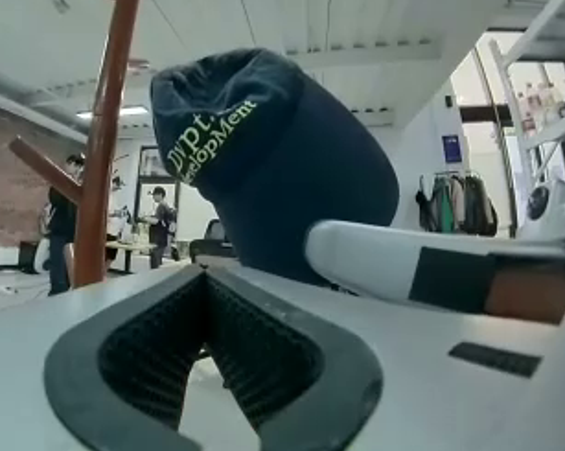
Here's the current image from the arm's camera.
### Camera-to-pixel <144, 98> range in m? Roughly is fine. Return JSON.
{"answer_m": 2.9}

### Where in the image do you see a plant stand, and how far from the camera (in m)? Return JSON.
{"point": null, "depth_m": null}

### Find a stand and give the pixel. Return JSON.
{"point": [115, 89]}

